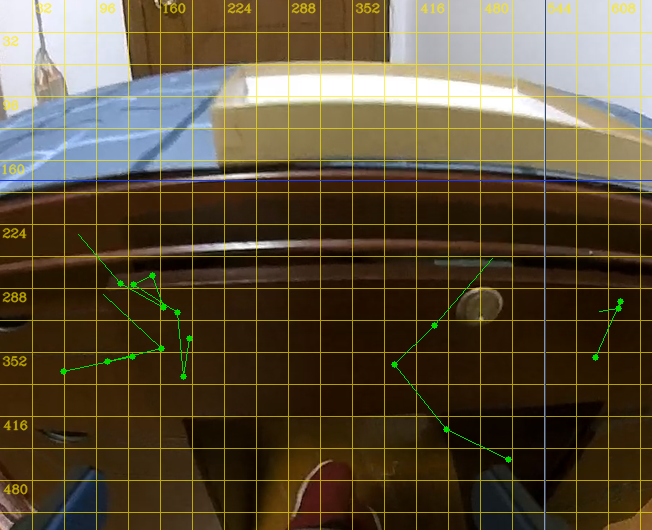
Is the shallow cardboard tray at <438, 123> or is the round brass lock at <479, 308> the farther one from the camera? The round brass lock
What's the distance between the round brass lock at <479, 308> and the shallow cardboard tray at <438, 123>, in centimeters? 11.9 centimetres
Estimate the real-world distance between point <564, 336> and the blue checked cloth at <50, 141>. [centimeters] 46.3 centimetres
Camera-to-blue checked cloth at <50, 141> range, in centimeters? 34.2 centimetres
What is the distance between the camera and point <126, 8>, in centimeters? 116.4 centimetres
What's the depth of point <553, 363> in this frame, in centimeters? 30.8 centimetres
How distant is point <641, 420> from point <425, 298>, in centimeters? 42.7 centimetres
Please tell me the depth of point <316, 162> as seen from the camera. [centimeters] 23.2 centimetres
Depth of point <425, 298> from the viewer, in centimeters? 26.8 centimetres
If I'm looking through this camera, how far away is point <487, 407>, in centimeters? 33.2 centimetres
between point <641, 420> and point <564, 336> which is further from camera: Point <641, 420>
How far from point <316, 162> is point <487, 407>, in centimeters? 23.8 centimetres
